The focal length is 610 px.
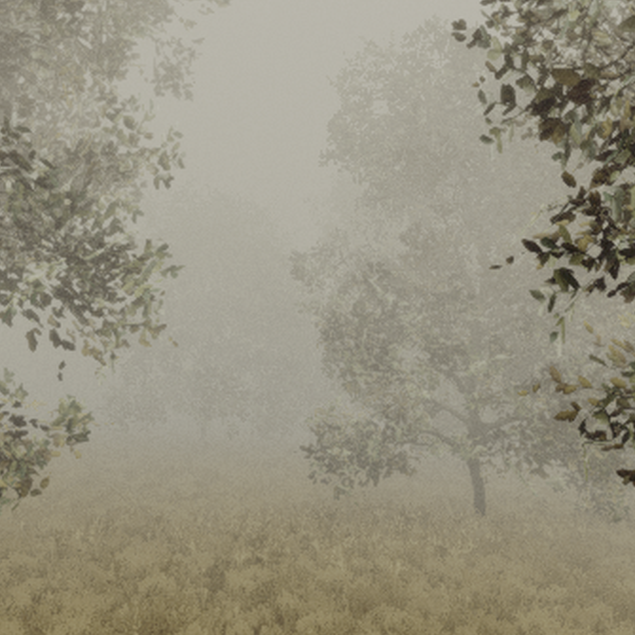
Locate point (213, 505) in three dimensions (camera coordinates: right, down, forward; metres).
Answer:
(-2.87, 5.05, 17.61)

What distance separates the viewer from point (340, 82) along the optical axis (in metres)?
19.8

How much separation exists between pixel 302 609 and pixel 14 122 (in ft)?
23.9

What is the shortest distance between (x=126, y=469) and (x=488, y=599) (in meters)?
18.1

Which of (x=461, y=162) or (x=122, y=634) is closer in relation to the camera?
(x=122, y=634)

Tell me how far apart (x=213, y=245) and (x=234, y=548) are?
97.7 ft

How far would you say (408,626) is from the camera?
8.98 meters

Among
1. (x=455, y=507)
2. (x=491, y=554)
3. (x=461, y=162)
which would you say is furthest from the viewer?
(x=455, y=507)

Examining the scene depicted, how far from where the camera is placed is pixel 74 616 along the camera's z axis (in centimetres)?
828

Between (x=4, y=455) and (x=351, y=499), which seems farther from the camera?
(x=351, y=499)

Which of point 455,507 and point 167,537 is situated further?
point 455,507

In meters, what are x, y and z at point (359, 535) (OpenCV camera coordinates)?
(0.89, 4.44, 13.30)

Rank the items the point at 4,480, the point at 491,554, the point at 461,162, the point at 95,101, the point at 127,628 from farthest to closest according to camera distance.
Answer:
the point at 461,162 → the point at 491,554 → the point at 95,101 → the point at 4,480 → the point at 127,628

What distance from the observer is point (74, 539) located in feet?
38.9

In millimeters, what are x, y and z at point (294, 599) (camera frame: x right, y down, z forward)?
(-338, 4268, 9966)

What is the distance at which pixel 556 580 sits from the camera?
11.5 metres

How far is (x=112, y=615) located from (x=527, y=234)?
13.6 meters

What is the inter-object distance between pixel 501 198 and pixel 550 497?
11.3 m

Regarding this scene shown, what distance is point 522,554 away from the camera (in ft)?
43.9

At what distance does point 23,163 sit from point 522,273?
15275mm
